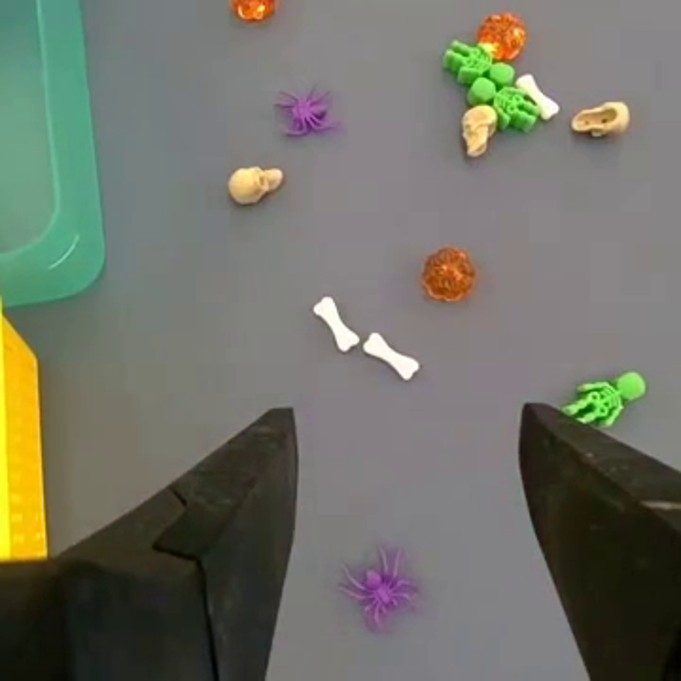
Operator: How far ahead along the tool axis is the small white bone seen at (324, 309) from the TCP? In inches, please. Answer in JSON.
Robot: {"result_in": 6.5}
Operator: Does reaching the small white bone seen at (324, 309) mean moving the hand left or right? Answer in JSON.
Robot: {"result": "left"}
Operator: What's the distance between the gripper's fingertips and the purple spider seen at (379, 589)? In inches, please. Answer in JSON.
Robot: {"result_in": 6.3}
